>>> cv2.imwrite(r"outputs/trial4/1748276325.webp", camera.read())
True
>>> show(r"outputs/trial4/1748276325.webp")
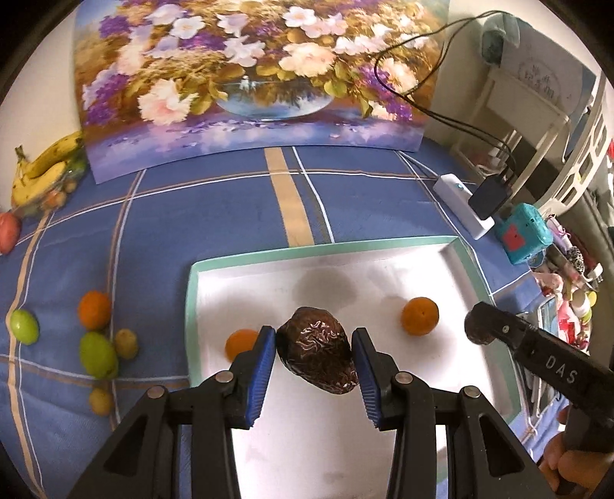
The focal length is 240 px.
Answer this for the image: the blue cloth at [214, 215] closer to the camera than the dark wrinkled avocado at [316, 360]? No
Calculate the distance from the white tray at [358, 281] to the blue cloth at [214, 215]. 16.7 centimeters
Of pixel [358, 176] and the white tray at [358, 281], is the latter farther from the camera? No
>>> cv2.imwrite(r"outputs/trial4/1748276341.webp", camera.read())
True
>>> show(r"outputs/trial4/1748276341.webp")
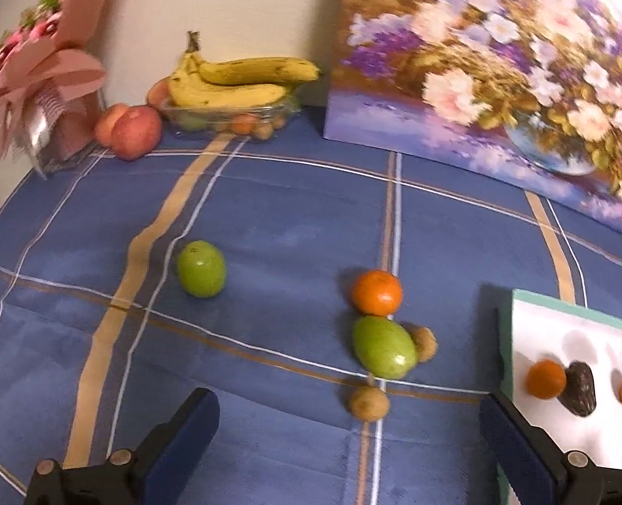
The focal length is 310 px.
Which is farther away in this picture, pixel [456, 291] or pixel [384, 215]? Pixel [384, 215]
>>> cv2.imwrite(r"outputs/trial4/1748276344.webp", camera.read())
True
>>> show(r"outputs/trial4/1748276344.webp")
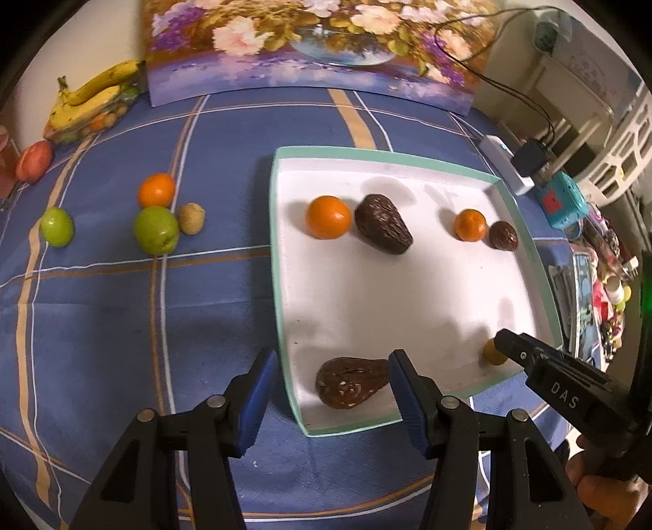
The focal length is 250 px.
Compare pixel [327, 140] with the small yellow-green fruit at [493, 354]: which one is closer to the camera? The small yellow-green fruit at [493, 354]
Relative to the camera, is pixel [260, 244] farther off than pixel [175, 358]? Yes
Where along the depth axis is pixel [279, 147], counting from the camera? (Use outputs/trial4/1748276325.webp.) 32.3 centimeters
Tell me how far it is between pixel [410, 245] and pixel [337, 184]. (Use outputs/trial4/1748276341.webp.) 10.5 centimeters
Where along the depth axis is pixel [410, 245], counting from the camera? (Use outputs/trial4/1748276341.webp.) 28.5 centimeters
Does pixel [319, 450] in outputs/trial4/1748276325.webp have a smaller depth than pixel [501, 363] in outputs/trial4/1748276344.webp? Yes
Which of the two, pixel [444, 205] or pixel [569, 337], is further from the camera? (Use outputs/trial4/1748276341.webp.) Pixel [444, 205]
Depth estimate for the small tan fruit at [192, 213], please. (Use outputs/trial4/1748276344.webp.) 17.5 centimeters
